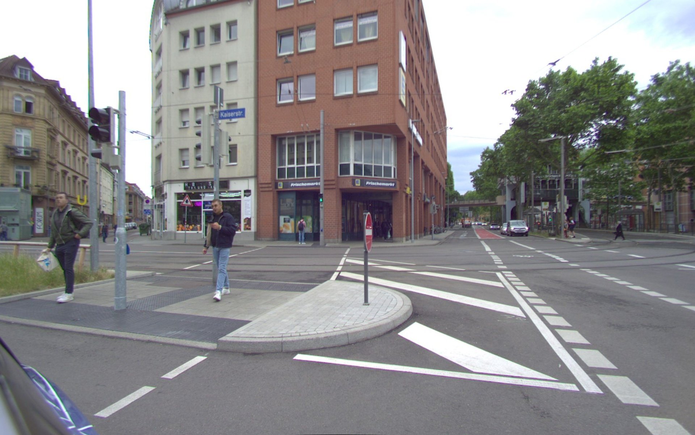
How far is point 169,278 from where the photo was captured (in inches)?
352

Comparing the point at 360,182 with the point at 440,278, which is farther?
the point at 360,182

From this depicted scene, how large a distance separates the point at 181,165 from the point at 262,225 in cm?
854

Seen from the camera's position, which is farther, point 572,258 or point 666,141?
point 666,141

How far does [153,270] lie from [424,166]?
30544mm

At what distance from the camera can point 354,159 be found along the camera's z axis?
23.9 meters

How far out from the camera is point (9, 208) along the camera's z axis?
102 feet

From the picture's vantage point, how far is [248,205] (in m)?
25.6

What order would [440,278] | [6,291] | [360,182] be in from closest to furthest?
1. [6,291]
2. [440,278]
3. [360,182]

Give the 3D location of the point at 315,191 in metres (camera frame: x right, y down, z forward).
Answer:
(-1.91, -1.69, 25.78)

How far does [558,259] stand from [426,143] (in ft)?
90.4

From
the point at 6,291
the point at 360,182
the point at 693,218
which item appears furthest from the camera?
the point at 693,218

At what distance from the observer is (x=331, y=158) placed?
23.4m

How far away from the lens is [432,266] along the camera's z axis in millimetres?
11654

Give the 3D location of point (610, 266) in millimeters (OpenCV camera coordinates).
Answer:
(8434, 1546, 11361)

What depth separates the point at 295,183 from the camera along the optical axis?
24.9 m

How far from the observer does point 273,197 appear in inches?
997

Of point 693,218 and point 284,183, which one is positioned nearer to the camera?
point 284,183

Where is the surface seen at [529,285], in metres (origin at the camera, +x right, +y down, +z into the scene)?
(4.14, 1.48, 7.99)

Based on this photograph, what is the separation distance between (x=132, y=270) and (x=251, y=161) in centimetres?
1552

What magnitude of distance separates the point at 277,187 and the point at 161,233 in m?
11.5

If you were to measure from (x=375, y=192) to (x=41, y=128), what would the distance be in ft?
118

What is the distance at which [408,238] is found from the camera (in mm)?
29631
